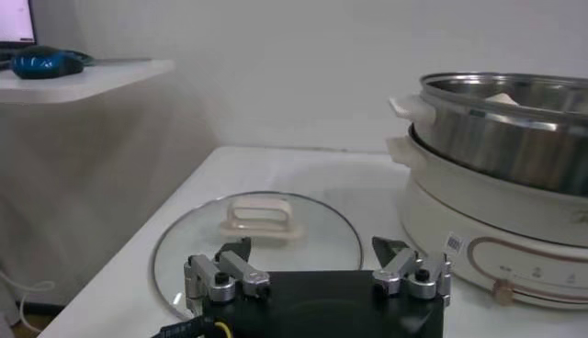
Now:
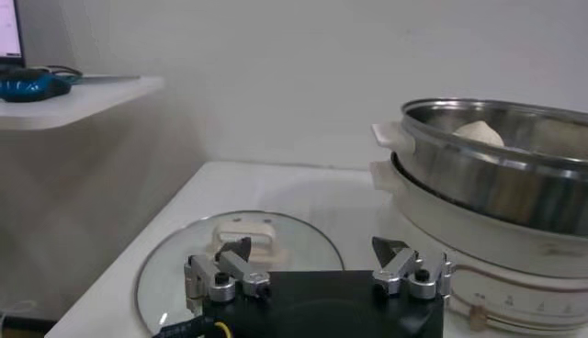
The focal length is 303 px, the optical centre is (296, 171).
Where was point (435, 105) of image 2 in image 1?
[453, 79]
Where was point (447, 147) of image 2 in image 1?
[471, 113]
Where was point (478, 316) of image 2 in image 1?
[503, 290]
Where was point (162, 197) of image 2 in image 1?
[174, 183]
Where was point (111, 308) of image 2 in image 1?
[129, 282]
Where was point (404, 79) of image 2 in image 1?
[419, 57]
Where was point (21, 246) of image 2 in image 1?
[40, 233]
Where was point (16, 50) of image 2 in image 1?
[30, 35]
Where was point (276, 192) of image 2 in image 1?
[289, 174]
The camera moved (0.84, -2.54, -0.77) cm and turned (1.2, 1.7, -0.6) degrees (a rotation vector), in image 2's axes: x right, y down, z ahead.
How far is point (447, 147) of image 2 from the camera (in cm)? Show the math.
Same point in image 1: (471, 113)
Lens distortion: small
Without the rotation = (471, 113) rotated by (-1.2, -1.7, 0.6) degrees = (459, 122)
Parallax in y = 122 - 147 = -25 px
Pixels from centre = 122 - 171 = -49 px
Depth = (focal length * move down - pixels from centre * move ahead) / parallax = (303 * (-2.54) - (-49) * (-0.77)) / (-25) = (-769.62 - 37.73) / (-25) = -807.35 / (-25) = 32.3 cm
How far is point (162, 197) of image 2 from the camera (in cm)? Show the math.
Same point in image 1: (174, 183)
Lens distortion: small
Without the rotation = (174, 183) rotated by (-1.2, -1.7, 0.6) degrees = (163, 188)
Parallax in y = 188 - 197 = -9 px, too small to triangulate
Depth: about 83.5 cm
